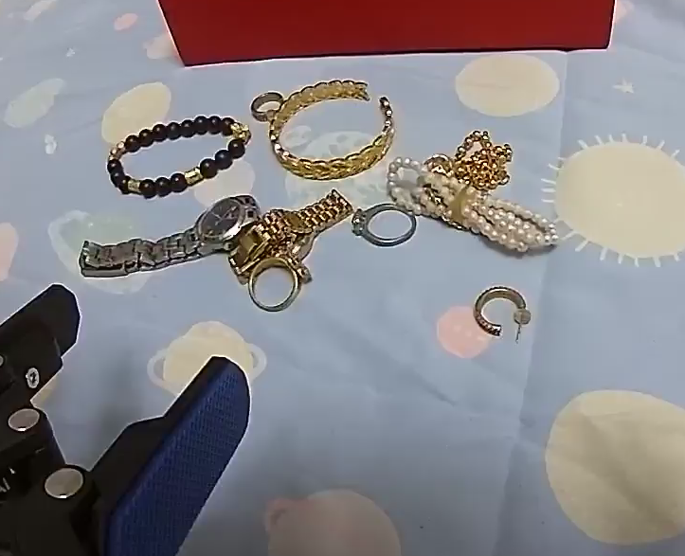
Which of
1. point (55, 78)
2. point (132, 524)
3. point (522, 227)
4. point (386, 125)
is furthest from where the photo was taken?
point (55, 78)

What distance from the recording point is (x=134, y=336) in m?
0.222

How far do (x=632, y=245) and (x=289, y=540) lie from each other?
0.159m

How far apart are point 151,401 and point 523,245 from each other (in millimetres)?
148

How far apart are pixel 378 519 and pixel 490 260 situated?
0.330 feet

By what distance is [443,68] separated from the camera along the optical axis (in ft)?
0.894

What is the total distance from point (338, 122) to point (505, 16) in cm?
9.7

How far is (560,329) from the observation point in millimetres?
187

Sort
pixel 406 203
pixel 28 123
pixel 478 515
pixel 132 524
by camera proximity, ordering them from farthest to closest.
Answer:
1. pixel 28 123
2. pixel 406 203
3. pixel 478 515
4. pixel 132 524

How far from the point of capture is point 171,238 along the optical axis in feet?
0.798

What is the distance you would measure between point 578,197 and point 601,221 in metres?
0.015

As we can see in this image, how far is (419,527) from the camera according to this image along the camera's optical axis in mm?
163

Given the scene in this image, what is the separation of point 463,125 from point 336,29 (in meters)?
0.089

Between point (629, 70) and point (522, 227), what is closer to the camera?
point (522, 227)

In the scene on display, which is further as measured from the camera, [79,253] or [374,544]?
[79,253]

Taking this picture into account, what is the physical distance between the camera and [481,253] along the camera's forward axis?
0.211 metres

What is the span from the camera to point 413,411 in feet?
0.603

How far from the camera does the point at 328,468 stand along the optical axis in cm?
18.0

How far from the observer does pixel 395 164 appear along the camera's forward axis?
0.733 ft

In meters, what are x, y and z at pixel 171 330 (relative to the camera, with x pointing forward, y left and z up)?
(0.220, 0.067, -0.021)

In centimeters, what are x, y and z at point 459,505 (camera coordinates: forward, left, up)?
(16.4, -3.1, -6.9)

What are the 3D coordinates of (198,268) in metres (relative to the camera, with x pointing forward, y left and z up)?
(0.235, 0.059, 0.003)

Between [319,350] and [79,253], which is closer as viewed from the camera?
[319,350]
